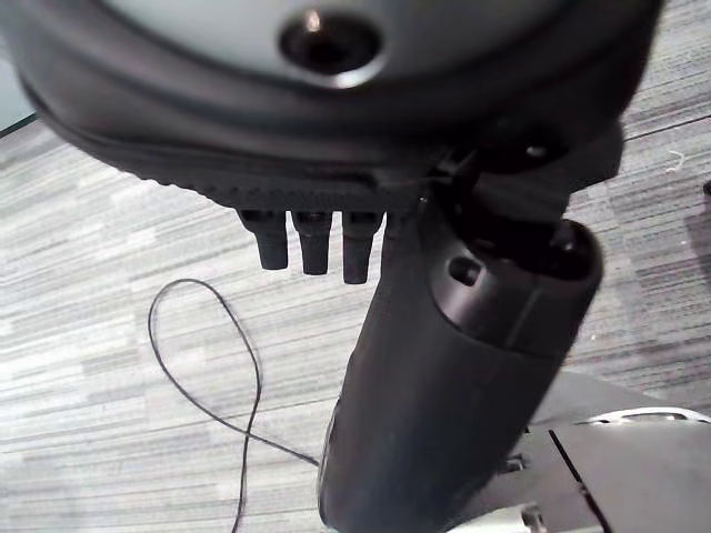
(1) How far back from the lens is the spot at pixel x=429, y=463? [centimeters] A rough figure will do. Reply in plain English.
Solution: The spot at pixel x=429, y=463 lies at roughly 9 cm from the camera.
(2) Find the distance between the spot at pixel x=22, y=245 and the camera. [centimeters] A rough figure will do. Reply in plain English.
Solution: The spot at pixel x=22, y=245 appears at a camera distance of 91 cm.
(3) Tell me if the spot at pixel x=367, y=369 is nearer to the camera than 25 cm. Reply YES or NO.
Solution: YES
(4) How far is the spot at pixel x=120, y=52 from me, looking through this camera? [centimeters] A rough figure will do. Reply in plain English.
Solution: From where the picture was taken, the spot at pixel x=120, y=52 is about 5 cm away.
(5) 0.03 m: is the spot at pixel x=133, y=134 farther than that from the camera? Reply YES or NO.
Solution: YES
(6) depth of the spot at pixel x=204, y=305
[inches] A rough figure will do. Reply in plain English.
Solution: In camera coordinates, the spot at pixel x=204, y=305 has a depth of 29 in.
